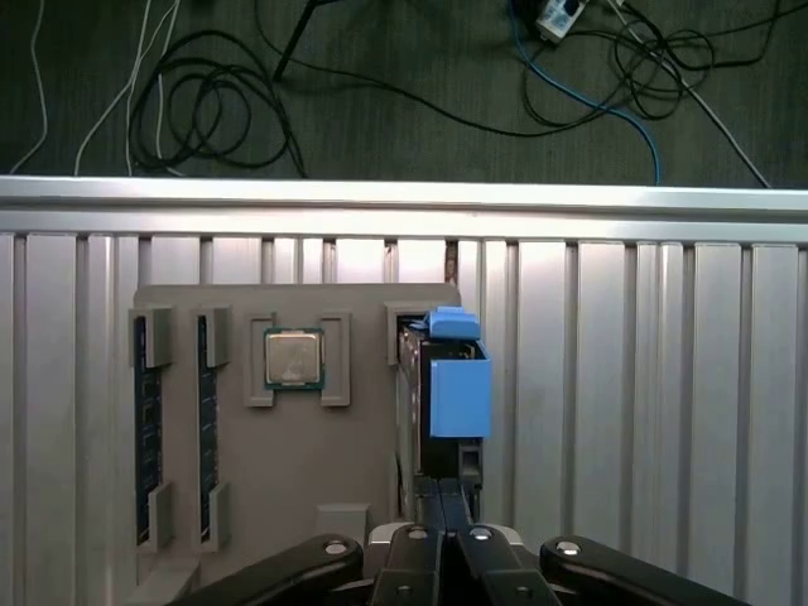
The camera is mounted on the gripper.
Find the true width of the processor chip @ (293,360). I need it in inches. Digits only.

1.4

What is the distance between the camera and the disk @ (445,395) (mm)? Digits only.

167

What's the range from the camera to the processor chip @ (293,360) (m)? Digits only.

0.305

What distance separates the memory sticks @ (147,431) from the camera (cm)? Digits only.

29.7

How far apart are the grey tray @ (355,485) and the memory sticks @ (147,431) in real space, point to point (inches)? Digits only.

5.2

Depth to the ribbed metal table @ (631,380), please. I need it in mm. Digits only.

332

